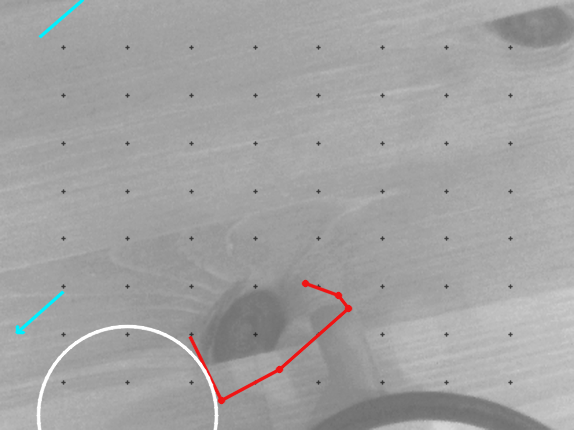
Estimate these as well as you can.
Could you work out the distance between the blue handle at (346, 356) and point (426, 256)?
4.6 centimeters.
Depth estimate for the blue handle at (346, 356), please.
25.3 centimeters.
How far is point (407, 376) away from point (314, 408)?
3.1 centimeters.
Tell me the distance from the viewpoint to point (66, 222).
28.2 centimeters.
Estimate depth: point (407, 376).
26.7 centimeters.
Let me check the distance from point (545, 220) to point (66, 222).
15.9 centimeters.
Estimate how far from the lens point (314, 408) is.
26.6 centimeters.
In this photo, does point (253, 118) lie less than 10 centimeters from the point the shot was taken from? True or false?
False.
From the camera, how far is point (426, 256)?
27.5 centimeters.
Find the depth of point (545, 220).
27.6 centimeters.
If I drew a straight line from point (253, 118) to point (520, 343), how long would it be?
11.4 centimeters.
